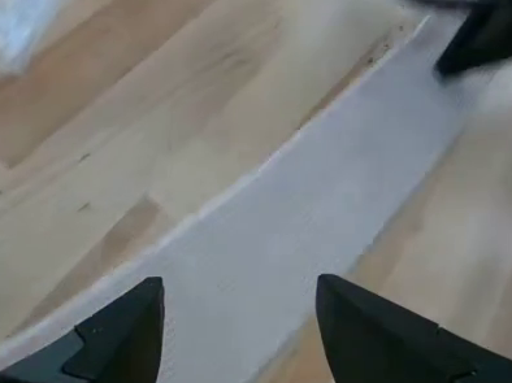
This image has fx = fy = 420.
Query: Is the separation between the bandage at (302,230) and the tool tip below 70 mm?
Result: no
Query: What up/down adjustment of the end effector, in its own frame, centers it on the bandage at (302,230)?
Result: 23 mm down
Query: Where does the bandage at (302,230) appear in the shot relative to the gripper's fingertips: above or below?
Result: above
